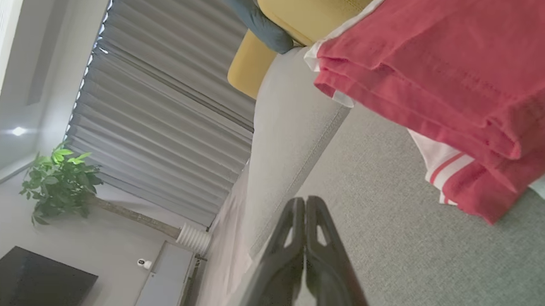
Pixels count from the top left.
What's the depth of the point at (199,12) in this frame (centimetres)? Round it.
359 centimetres.

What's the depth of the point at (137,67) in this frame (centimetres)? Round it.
379 centimetres.

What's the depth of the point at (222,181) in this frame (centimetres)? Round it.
425 centimetres.

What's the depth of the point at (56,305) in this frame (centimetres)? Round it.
247 centimetres.

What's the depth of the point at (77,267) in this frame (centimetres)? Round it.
294 centimetres.

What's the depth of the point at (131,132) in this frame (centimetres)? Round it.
403 centimetres.

